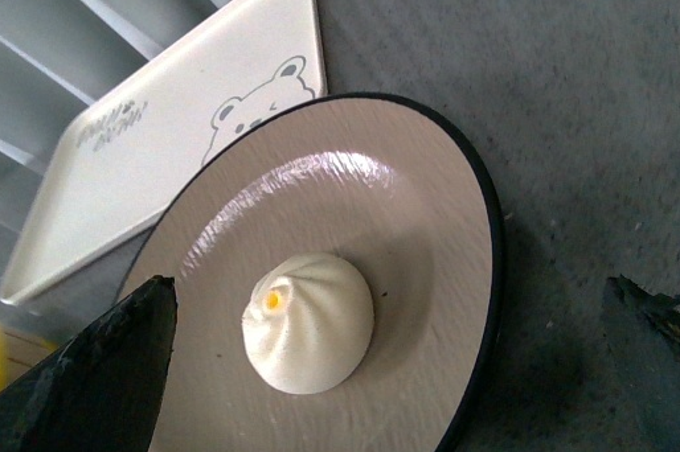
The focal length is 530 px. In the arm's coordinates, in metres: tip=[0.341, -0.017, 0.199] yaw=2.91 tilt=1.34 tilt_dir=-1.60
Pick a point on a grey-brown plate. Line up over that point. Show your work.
Grey-brown plate: at (367, 180)
Going straight down, the gripper lands at: (593, 440)
Error right in the image ≈ -0.059 m
Error up in the image ≈ 0.121 m
Image right, in the arm's axes = (cos(yaw), sin(yaw)) = (cos(2.91), sin(2.91)) = (-0.973, 0.230)
Image up, in the arm's axes = (-sin(yaw), cos(yaw)) = (-0.230, -0.973)
Move = error right × image right + error up × image up = -0.059 × (-0.973, 0.230) + 0.121 × (-0.230, -0.973) = (0.030, -0.131) m
New position = tip + move = (0.341, -0.017) + (0.030, -0.131) = (0.371, -0.148) m
Distance to move = √(0.030² + (-0.131)²) = 0.134 m
Already lined up (within 0.02 m)? 0.134 ≥ 0.02, so no
